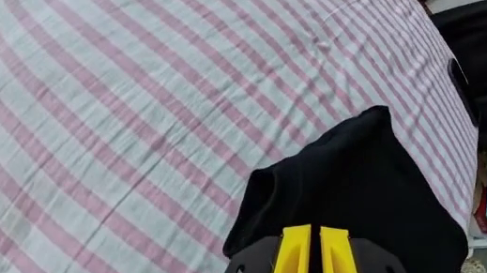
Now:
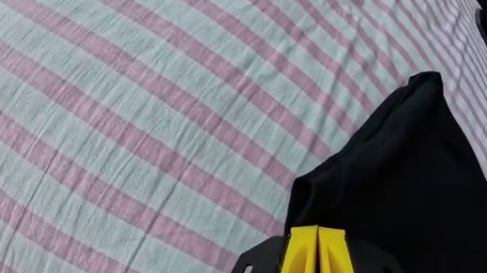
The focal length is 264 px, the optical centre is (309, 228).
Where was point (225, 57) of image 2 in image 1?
[210, 81]
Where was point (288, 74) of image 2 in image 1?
[255, 98]
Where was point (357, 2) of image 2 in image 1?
[324, 49]
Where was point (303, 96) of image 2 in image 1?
[265, 114]
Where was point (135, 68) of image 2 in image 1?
[147, 79]
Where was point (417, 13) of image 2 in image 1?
[380, 59]
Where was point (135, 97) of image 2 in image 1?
[144, 98]
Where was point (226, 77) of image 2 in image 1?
[208, 95]
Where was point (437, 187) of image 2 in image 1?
[381, 198]
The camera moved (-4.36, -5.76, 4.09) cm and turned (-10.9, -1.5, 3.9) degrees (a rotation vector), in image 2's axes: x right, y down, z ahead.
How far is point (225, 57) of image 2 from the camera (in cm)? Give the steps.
In image 1: (210, 81)
Lens distortion: too large to triangulate
Depth by eye ≈ 15.3 cm
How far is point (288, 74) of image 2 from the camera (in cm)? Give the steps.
In image 1: (255, 98)
Lens distortion: too large to triangulate
Depth by eye ≈ 18.1 cm
